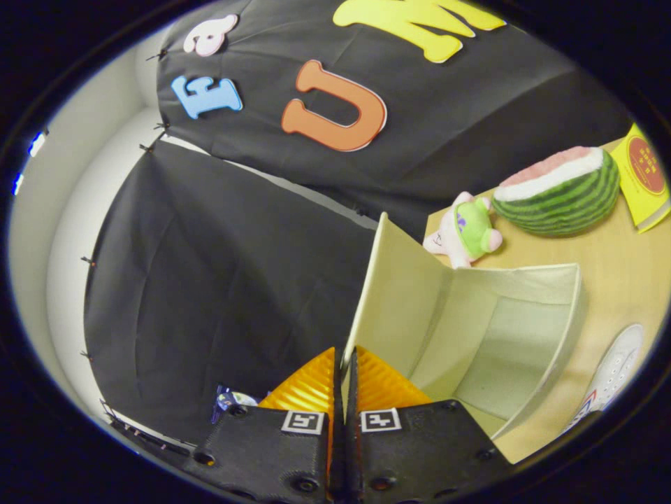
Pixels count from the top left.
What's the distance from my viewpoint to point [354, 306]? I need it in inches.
39.8 inches
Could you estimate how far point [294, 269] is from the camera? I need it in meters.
0.951 meters
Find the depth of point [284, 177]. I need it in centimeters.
88.4 centimeters
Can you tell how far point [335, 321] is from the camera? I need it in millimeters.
989 millimeters
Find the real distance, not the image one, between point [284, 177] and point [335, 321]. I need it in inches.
30.0 inches
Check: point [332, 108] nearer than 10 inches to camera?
no
